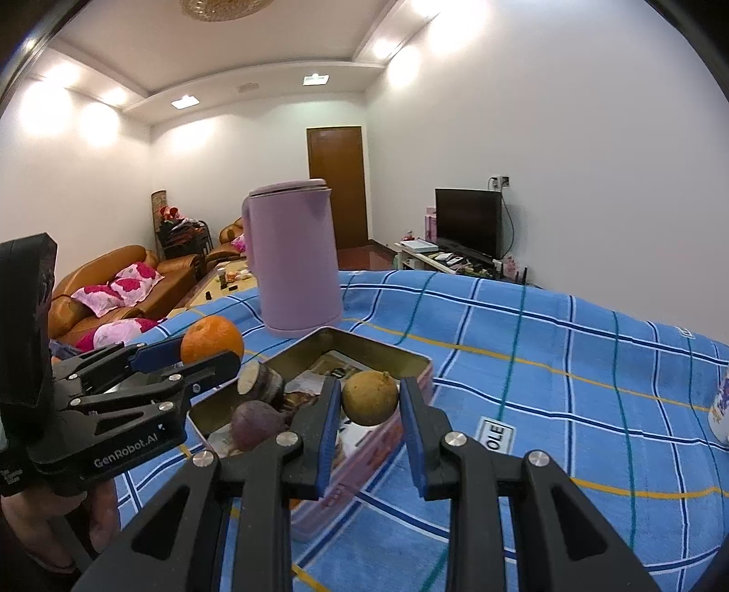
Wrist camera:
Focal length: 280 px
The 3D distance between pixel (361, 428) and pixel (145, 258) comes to 373.0 centimetres.
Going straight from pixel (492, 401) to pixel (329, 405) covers 22.7 centimetres.
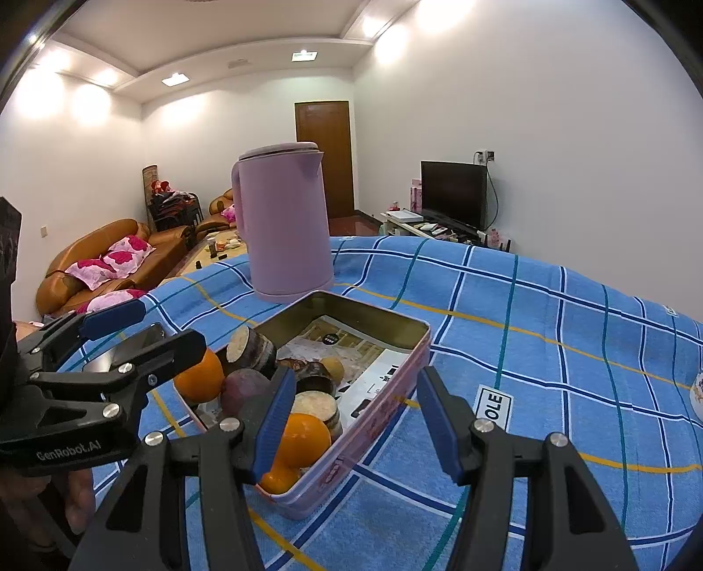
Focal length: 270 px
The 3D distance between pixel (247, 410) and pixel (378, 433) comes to 13.8 centimetres.
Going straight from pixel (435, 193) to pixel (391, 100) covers 157.0 centimetres.
